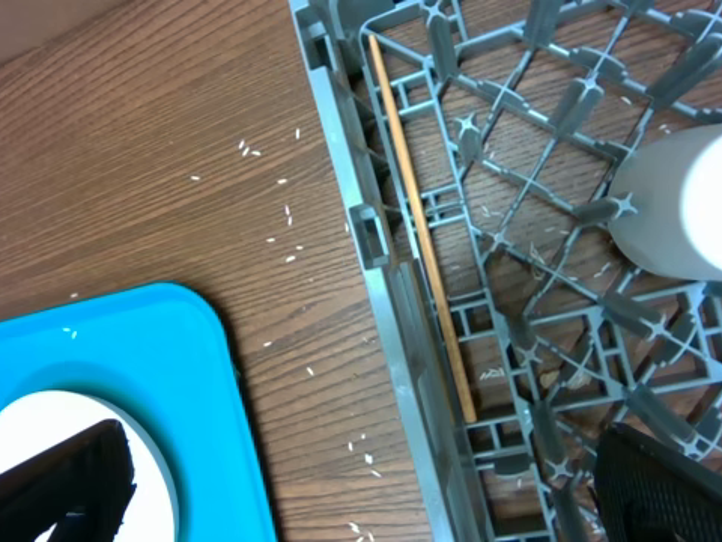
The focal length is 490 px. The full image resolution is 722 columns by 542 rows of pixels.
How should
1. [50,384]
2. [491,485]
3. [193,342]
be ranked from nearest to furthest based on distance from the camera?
[491,485] < [193,342] < [50,384]

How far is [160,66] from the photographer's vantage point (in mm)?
356

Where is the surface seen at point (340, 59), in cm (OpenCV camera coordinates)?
(-1.1, -11.3, 26.0)

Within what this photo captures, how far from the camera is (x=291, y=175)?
335mm

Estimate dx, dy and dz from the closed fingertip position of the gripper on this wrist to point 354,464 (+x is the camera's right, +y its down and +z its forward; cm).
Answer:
(-0.4, 9.8, 23.9)

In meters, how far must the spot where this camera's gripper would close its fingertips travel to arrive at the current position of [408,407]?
0.129

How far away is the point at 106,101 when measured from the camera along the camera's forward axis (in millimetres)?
369

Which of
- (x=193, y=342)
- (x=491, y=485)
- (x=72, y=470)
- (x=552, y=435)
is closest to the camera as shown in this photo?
(x=72, y=470)

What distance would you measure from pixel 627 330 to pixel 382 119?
0.616 feet

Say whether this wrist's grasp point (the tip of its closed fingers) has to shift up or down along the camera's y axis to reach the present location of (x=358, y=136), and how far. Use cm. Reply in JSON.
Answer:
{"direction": "up", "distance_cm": 10.2}

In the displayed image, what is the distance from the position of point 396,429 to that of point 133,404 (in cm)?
20.4

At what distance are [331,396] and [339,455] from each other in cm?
4.1

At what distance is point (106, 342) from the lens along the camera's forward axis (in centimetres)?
37.5

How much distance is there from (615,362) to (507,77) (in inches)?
7.02

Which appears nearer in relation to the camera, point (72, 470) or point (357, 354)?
point (72, 470)

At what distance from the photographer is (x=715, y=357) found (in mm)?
266

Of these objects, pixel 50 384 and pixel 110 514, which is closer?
pixel 110 514

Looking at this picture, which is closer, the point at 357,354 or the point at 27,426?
the point at 357,354

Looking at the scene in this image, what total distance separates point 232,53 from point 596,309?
0.955 ft

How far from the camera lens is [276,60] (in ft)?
1.094

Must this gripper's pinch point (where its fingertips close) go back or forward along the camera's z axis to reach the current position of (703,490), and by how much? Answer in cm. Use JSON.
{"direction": "back", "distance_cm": 2.8}

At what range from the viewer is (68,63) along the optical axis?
0.376 m

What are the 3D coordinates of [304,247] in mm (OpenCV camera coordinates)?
(-39, -16, 335)

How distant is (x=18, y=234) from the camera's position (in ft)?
1.300

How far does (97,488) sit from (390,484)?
10.81 inches

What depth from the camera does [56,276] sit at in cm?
38.9

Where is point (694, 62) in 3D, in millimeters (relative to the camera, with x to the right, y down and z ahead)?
(171, -107, 247)
